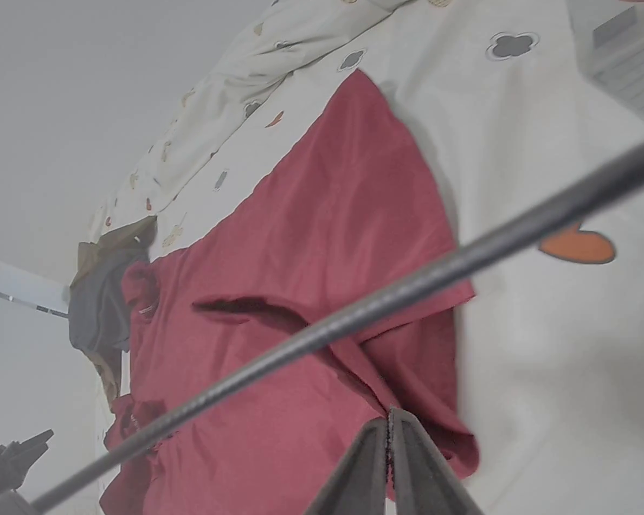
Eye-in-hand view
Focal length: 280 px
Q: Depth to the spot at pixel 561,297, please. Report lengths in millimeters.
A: 97
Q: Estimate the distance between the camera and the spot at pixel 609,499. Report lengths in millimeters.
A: 51
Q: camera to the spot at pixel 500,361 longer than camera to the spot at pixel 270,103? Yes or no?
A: No
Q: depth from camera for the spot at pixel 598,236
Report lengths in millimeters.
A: 92
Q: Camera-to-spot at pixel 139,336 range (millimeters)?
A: 516
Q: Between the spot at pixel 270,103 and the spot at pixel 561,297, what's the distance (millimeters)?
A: 509
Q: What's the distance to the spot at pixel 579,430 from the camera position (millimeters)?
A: 72
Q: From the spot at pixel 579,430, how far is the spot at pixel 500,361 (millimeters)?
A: 48
